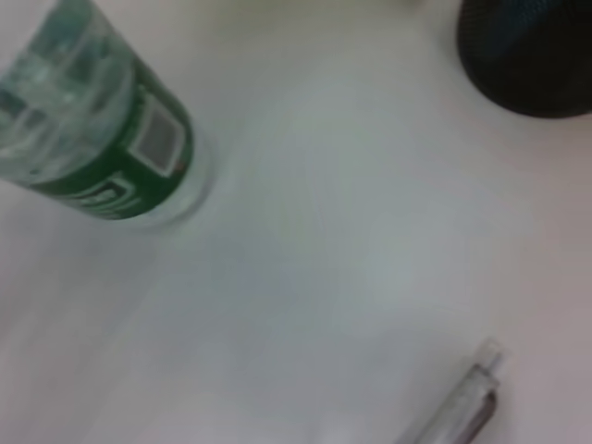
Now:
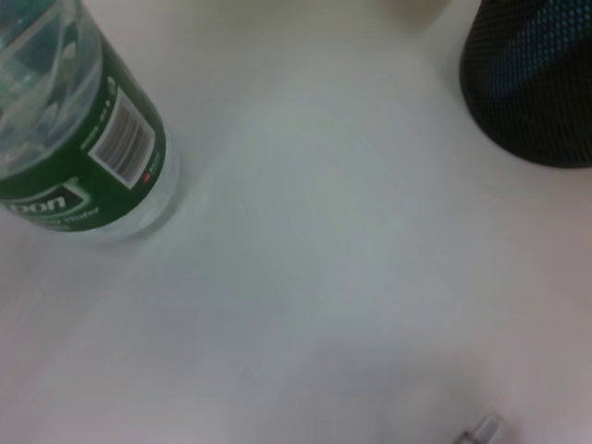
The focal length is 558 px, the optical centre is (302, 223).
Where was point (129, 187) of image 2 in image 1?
[166, 175]
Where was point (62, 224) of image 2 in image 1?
[113, 213]
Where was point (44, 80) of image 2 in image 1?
[88, 91]
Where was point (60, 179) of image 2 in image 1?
[107, 174]
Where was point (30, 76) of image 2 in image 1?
[77, 89]
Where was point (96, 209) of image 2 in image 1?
[139, 197]
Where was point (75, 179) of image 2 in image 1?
[119, 173]
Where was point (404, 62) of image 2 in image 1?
[403, 37]
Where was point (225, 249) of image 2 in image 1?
[255, 224]
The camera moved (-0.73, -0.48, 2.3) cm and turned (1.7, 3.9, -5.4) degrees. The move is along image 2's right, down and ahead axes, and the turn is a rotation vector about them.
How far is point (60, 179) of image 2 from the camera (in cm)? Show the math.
Match in image 1: (107, 174)
Lens distortion: small
Without the rotation = (107, 174) rotated by (-1.7, -3.9, 5.4) degrees = (69, 169)
Disparity in y = 169 - 179 = -10 px
Pixels from centre = 169 - 223 = -54 px
Depth = (focal length * move down - pixels from centre * move ahead) / disparity = (558 * (-0.48) - (-54) * 2.3) / (-10) = (-267.84 - (-124.2)) / (-10) = -143.64 / (-10) = 14.4 cm
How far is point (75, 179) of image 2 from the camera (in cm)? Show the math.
Match in image 1: (119, 173)
Lens distortion: small
Without the rotation = (119, 173) rotated by (-1.7, -3.9, 5.4) degrees = (81, 169)
Disparity in y = 169 - 179 = -10 px
Pixels from centre = 169 - 223 = -54 px
Depth = (focal length * move down - pixels from centre * move ahead) / disparity = (558 * (-0.48) - (-54) * 2.3) / (-10) = (-267.84 - (-124.2)) / (-10) = -143.64 / (-10) = 14.4 cm
